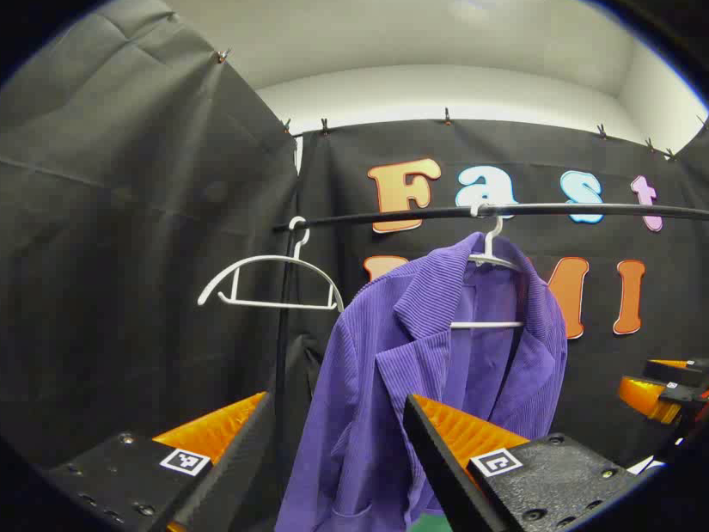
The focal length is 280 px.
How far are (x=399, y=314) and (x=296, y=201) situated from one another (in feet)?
3.251

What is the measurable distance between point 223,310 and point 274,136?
30.32 inches

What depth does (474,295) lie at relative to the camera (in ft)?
1.087

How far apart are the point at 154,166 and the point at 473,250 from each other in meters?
0.614

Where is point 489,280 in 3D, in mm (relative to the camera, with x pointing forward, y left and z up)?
(339, -182, -22)

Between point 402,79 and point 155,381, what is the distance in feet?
8.141

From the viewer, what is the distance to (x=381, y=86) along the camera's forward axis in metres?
1.741

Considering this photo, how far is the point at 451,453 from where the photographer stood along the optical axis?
0.077 metres

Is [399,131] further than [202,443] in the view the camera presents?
Yes

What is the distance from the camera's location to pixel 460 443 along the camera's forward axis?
8.5 centimetres

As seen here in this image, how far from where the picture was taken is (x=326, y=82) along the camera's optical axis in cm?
191.7

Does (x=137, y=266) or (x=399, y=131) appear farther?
(x=399, y=131)

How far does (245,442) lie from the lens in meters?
0.088

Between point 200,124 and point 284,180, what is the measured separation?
0.503m

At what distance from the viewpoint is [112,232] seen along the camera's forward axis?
1.107 ft

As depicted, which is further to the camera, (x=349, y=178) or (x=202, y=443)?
(x=349, y=178)

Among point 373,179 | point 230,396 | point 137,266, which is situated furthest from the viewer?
point 373,179

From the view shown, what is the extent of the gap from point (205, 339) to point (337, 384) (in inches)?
17.60

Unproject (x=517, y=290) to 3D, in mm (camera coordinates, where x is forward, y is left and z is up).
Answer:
(329, -225, -37)

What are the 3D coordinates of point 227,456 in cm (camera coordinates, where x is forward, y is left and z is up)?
(7.0, 4.7, -8.1)

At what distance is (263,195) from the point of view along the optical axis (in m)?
0.873

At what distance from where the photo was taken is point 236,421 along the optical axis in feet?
0.337

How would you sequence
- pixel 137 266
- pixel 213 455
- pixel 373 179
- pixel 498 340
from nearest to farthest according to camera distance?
pixel 213 455 → pixel 498 340 → pixel 137 266 → pixel 373 179
